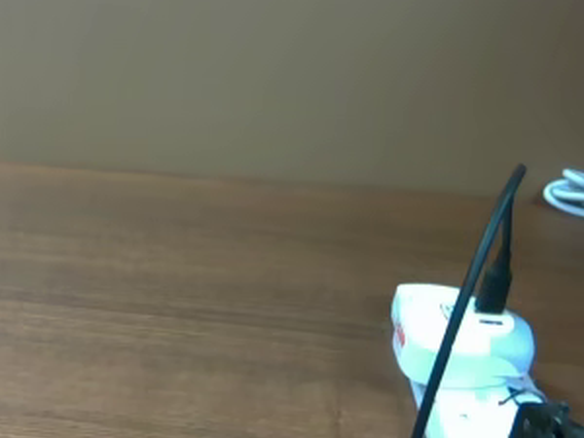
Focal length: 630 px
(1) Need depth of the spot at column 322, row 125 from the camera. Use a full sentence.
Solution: Seen from the camera, the spot at column 322, row 125 lies at a depth of 62.1 centimeters.
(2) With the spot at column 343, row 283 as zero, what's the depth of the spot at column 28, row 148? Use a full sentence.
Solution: The range offset of the spot at column 28, row 148 beyond the spot at column 343, row 283 is 12.2 centimeters.
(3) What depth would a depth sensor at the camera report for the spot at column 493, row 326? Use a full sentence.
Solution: The photo places the spot at column 493, row 326 at a depth of 35.7 centimeters.
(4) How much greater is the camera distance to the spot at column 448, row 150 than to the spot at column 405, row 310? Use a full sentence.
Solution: Measured from the camera, the spot at column 448, row 150 sits behind the spot at column 405, row 310 by 26.9 centimeters.
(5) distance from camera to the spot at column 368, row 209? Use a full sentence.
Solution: Relative to the camera, the spot at column 368, row 209 sits at a depth of 61.0 centimeters.
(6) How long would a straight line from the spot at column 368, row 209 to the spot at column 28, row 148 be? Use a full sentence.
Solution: The Euclidean distance from the spot at column 368, row 209 to the spot at column 28, row 148 measures 34.3 centimeters.
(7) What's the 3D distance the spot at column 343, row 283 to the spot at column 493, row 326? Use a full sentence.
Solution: As the crow flies, the spot at column 343, row 283 to the spot at column 493, row 326 is 14.8 centimeters.
